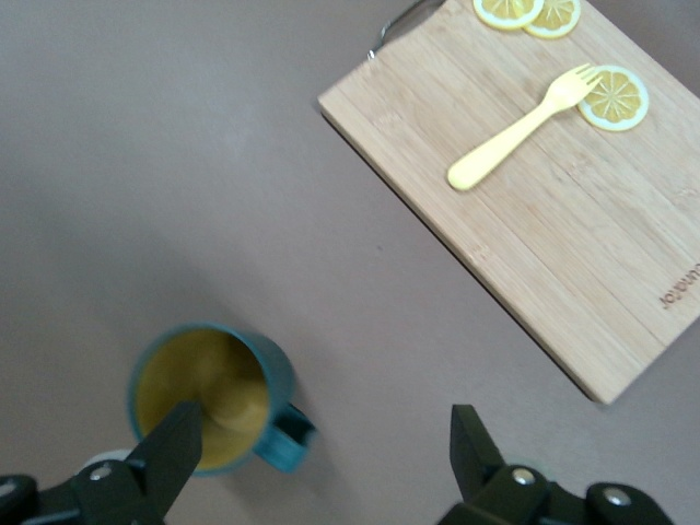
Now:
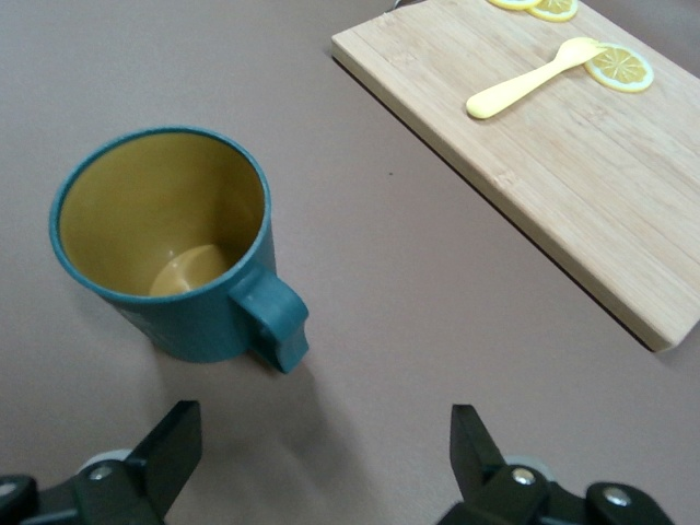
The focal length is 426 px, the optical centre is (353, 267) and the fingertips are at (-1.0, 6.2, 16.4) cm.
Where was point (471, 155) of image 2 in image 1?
[450, 232]
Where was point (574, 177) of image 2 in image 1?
[545, 246]
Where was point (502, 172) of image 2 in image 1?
[477, 247]
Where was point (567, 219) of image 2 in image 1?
[532, 292]
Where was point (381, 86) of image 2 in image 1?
[367, 156]
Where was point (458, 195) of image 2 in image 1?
[440, 264]
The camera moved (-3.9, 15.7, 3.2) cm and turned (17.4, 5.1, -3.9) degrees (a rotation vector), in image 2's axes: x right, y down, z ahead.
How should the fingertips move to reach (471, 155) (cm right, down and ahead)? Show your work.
Same point in image 1: (450, 232)
Lens distortion: small
Corrected for the turn = (450, 232) rotated by (-17.4, -5.1, 3.9) degrees = (410, 368)
Shift in y = 368 - 155 = 213 px
Pixels from centre = 368 - 267 = 101 px
Depth = (focal length · move down - pixels from centre · move ahead) / shift = (426 · 15.7 - 101 · 3.2) / 213 = (6688.2 - 323.2) / 213 = 6365 / 213 = 29.9 cm
Right of the camera = (x - centre x) · depth / focal length = (471 - 353) · 29.9 / 426 = 8.3 cm
Down from the camera = (y - centre y) · depth / focal length = (155 - 267) · 29.9 / 426 = -7.9 cm
Offset = (right, down, depth) - fingertips = (8.3, -7.9, 29.9) - (-1.0, 6.2, 16.4) = (9.3, -14.1, 13.5) cm
Between the fingers? no
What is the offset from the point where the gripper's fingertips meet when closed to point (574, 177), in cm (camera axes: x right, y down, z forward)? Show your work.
Same point in image 1: (545, 246)
Lens distortion: small
Corrected for the turn = (545, 246) rotated by (-17.4, -5.1, 3.9) degrees = (503, 388)
Shift in y = 388 - 177 = 211 px
Pixels from centre = 388 - 267 = 121 px
Depth = (focal length · move down - pixels from centre · move ahead) / shift = (426 · 15.7 - 121 · 3.2) / 211 = (6688.2 - 387.2) / 211 = 6301 / 211 = 29.9 cm
Right of the camera ≈ 15.7 cm
Down from the camera ≈ -6.4 cm
Offset = (right, down, depth) - fingertips = (15.7, -6.4, 29.9) - (-1.0, 6.2, 16.4) = (16.7, -12.6, 13.5) cm
Between the fingers? no
